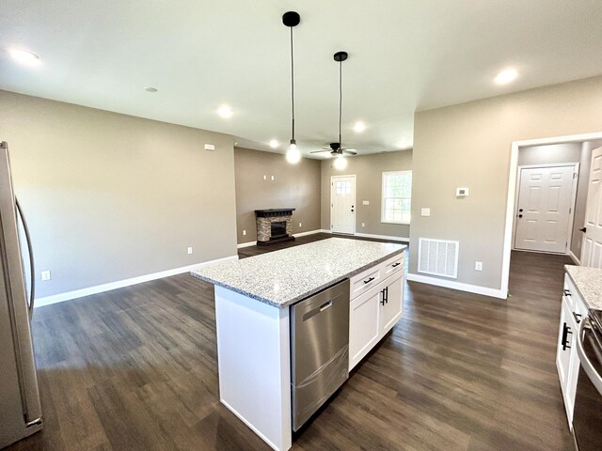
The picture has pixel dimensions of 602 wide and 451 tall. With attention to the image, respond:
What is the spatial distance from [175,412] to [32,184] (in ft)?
11.2

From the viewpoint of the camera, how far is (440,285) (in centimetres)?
401

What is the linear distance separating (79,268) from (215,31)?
364cm

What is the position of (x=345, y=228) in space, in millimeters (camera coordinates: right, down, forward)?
(1532, 113, 8930)

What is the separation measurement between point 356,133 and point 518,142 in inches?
111

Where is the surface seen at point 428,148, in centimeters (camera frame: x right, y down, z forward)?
(194, -117, 396)

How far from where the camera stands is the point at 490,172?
3488 millimetres

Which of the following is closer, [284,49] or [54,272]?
[284,49]

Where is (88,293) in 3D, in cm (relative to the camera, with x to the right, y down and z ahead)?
(-307, 99, 377)

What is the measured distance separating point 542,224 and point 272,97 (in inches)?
265

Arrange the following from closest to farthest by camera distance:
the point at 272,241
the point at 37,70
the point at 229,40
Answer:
1. the point at 229,40
2. the point at 37,70
3. the point at 272,241

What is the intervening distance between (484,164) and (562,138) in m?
0.76

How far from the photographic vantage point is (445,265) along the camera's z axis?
3.95 metres

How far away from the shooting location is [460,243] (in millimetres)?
3793

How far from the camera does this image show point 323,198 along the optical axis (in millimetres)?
9469

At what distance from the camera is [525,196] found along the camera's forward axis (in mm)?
6215

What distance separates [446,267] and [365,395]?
109 inches

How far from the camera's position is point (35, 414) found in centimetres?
162

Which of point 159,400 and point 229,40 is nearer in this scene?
point 159,400

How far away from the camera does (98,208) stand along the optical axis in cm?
379

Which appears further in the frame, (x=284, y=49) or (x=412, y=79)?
(x=412, y=79)

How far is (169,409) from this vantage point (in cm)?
178

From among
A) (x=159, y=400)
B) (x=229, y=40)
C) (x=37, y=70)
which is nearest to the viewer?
(x=159, y=400)
